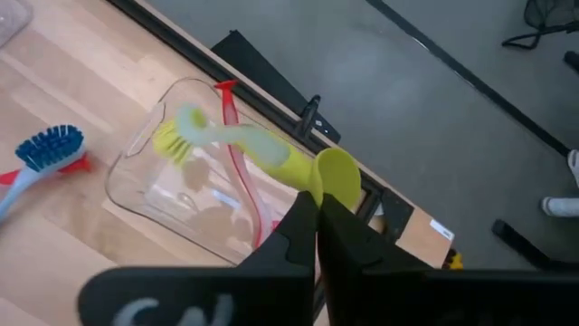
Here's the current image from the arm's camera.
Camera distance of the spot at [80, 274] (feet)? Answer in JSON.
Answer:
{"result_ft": 1.2}
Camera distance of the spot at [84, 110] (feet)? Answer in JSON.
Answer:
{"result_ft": 1.4}
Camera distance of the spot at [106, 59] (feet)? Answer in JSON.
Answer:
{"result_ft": 1.5}
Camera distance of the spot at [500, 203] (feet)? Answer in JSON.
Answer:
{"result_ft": 5.3}
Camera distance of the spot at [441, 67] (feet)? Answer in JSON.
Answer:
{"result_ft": 5.7}
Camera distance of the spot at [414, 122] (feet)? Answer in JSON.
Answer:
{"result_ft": 5.2}
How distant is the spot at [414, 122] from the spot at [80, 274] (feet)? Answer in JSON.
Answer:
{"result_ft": 5.2}
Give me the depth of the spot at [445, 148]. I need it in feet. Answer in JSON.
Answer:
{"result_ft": 5.3}
